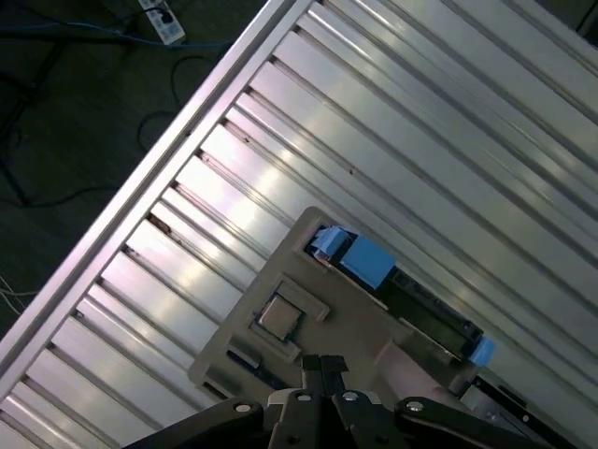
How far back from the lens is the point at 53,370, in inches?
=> Depth: 14.1in.
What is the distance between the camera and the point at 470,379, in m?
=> Close to 0.362m.
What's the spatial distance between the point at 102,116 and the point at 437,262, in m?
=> It comes to 1.179m.
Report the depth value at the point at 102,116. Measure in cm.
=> Roughly 117.5cm from the viewpoint.
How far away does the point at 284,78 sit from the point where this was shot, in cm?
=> Depth: 37.1cm.
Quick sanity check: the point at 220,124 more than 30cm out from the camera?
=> Yes
